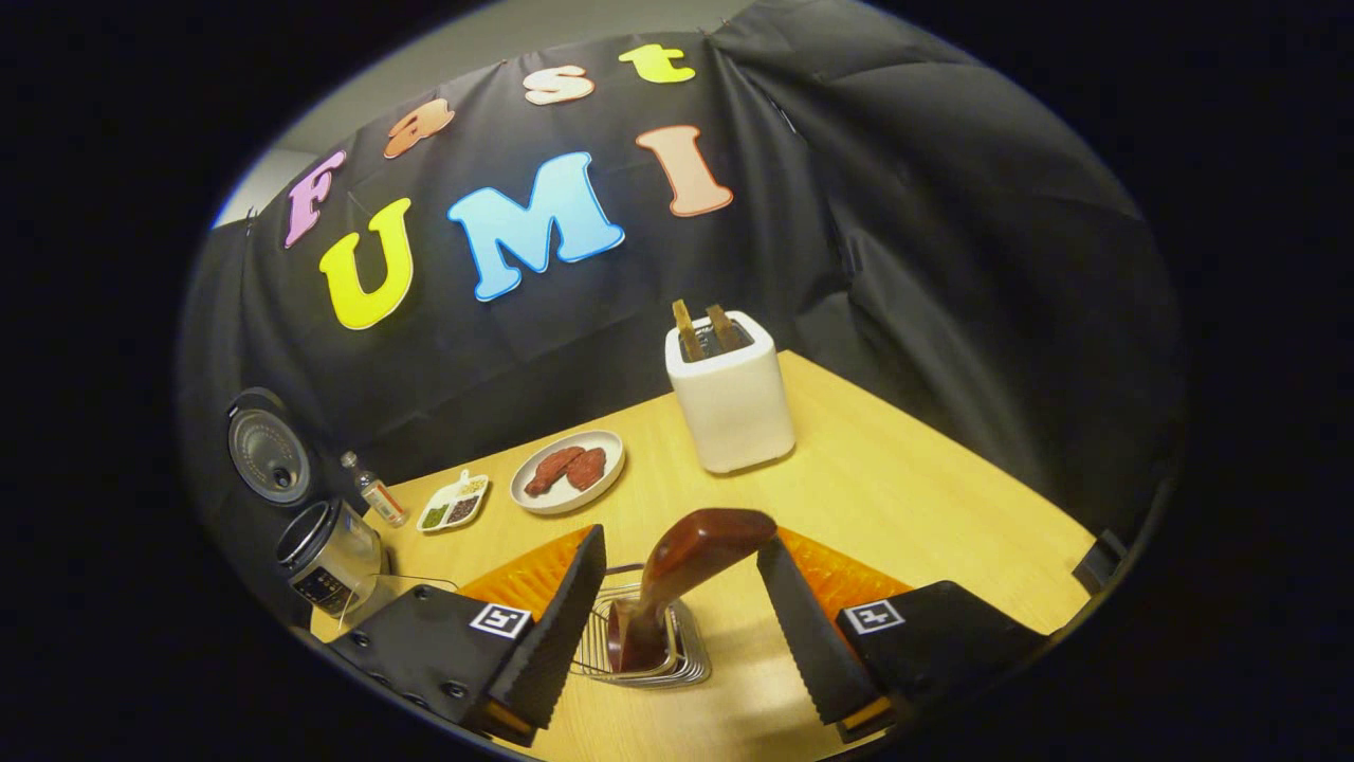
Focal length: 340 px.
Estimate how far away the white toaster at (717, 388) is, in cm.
35.6
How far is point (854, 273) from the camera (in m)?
0.72
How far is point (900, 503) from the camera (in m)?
0.26
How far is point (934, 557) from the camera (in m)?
0.19
